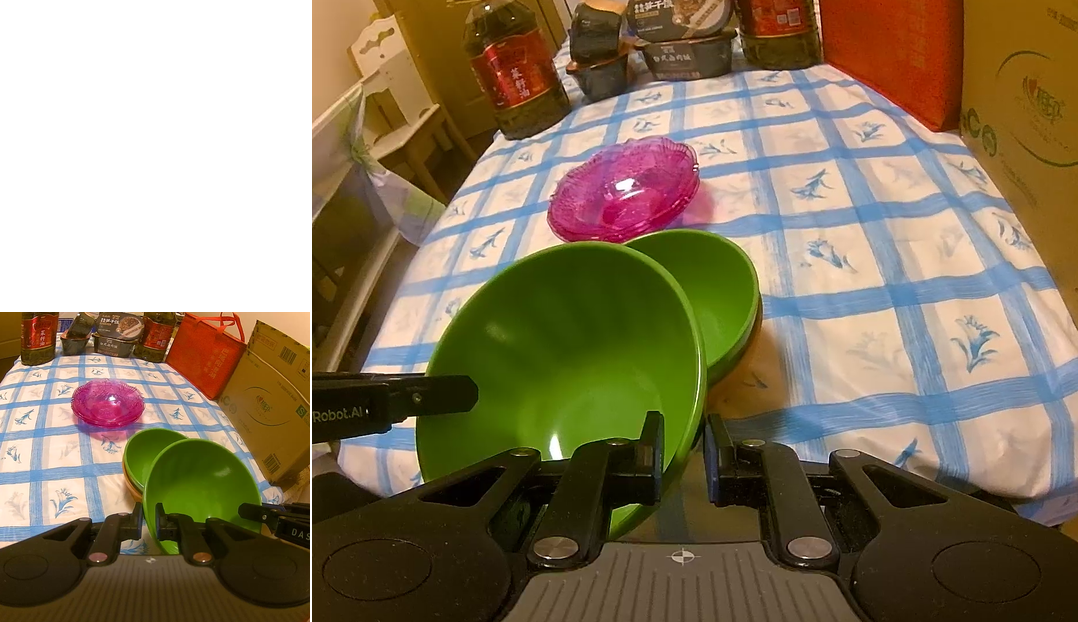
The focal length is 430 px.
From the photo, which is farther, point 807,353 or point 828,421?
point 807,353

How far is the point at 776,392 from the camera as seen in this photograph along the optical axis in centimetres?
34.0

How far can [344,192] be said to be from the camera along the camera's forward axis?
92.0cm

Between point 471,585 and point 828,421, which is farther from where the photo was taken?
point 828,421

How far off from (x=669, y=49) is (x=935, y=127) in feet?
1.648

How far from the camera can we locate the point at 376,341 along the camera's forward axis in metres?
0.500

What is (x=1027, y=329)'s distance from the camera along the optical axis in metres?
0.313

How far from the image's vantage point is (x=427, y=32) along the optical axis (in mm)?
1480

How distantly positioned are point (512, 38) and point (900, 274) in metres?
0.756

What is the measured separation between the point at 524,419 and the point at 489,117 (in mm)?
2476

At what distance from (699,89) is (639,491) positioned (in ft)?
2.593

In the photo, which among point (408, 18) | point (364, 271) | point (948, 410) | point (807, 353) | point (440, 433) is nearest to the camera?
point (440, 433)

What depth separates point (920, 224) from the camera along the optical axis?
418 millimetres

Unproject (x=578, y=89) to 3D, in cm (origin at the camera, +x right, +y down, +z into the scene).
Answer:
(-26.6, -51.8, 88.9)

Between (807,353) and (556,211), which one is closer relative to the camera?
(807,353)

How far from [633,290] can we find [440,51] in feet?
8.064

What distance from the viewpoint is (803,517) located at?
6.5 cm

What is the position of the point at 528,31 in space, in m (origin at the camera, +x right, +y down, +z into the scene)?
(-0.309, -0.534, 0.651)

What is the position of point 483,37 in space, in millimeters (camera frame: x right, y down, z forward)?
(-389, -513, 618)

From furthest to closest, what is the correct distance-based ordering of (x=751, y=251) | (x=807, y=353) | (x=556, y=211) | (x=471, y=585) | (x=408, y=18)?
(x=408, y=18) → (x=556, y=211) → (x=751, y=251) → (x=807, y=353) → (x=471, y=585)

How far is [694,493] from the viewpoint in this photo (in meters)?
0.309

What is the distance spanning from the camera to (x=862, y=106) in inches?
23.16

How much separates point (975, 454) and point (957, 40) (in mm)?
504
